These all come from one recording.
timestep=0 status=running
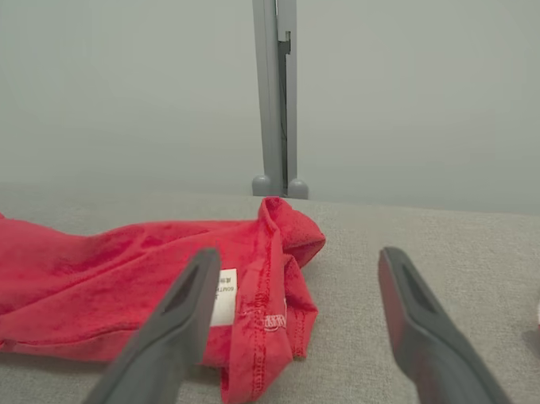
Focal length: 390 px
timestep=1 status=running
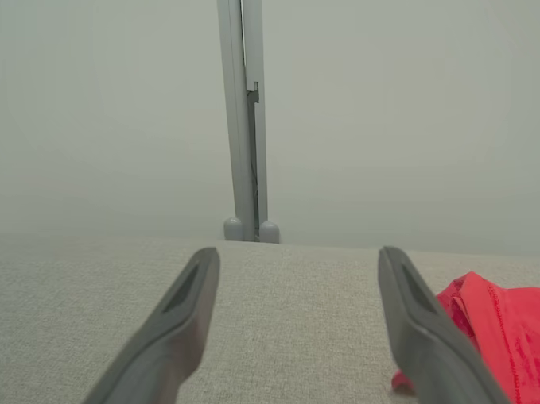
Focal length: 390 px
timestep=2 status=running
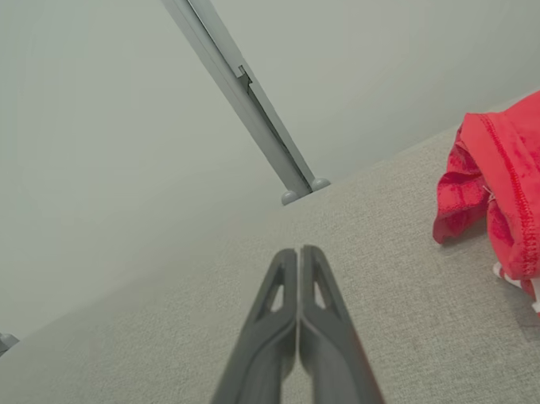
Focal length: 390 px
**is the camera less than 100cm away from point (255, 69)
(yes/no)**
yes

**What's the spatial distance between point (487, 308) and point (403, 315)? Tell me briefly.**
Around 5.0cm, point to point.

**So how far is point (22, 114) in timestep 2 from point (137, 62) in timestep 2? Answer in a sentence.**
They're about 27.7cm apart.

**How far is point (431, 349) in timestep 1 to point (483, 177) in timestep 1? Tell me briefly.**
Best guess: 68.7cm.

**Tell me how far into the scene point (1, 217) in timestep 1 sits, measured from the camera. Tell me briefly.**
88.7cm from the camera.

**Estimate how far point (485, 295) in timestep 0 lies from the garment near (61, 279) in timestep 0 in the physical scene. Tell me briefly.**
Roughly 29.8cm.

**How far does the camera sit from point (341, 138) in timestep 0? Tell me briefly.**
Roughly 71.3cm from the viewpoint.

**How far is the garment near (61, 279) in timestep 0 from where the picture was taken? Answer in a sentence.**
The depth is 24.3cm.

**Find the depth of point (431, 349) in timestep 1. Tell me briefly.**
7.4cm.

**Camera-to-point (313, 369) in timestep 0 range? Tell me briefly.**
About 23.5cm.

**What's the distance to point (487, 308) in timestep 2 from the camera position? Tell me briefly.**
Looks like 21.9cm.

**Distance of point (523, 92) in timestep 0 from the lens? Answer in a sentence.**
Its depth is about 60.3cm.

